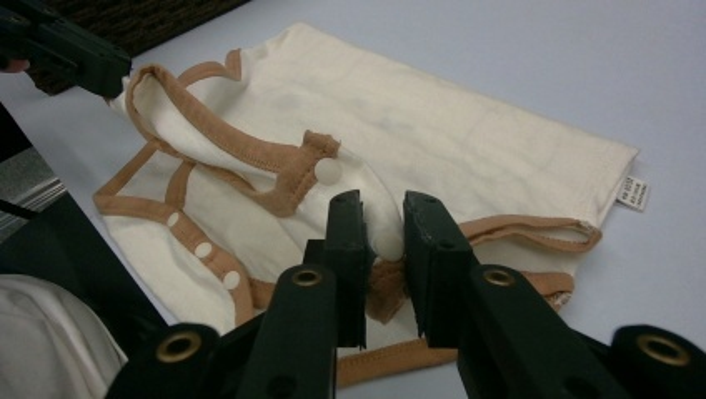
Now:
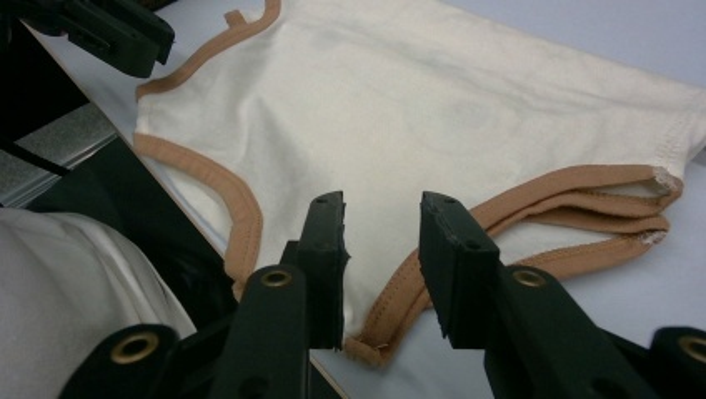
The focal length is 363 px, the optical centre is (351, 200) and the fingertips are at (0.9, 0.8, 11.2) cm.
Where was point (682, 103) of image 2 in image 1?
[596, 157]
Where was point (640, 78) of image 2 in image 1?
[561, 133]
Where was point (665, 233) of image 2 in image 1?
[570, 294]
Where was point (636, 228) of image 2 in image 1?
[550, 289]
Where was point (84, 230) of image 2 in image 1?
[33, 296]
